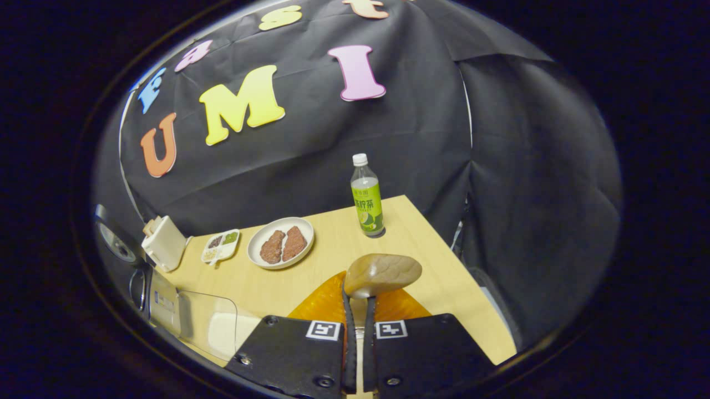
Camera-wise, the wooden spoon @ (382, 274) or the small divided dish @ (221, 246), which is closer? the wooden spoon
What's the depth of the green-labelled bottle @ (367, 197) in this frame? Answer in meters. roughly 0.369 m
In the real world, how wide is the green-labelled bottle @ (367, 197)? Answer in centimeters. roughly 5.8 cm
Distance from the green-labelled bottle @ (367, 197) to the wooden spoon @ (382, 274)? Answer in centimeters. roughly 29.2 cm
